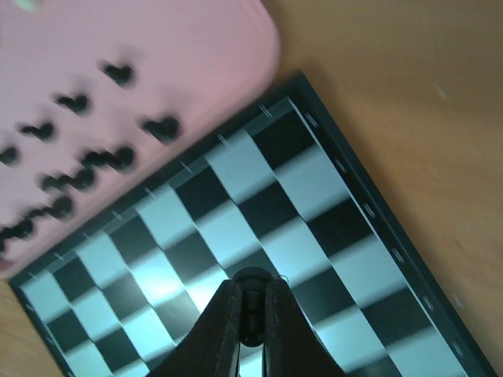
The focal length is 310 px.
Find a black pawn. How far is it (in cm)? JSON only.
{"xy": [79, 104], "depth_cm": 22.1}
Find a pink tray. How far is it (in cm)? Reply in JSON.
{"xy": [203, 55], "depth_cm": 20.6}
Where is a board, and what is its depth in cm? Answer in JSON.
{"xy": [273, 194], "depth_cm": 19.2}
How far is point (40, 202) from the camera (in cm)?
24.7
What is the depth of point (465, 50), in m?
0.176
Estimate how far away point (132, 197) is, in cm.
21.3
